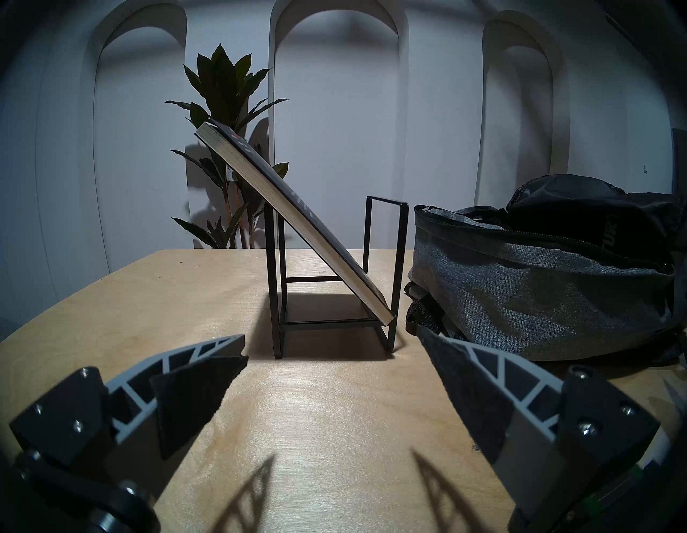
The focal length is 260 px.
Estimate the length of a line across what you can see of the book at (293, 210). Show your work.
Physical size ≈ 19.8 cm
Edge pixels: (205, 122), (388, 306)
Size in the image = √((388 − 205)² + (306 − 122)²) = 260 px
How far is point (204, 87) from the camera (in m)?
1.043
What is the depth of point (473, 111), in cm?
146.8
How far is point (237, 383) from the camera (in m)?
0.204
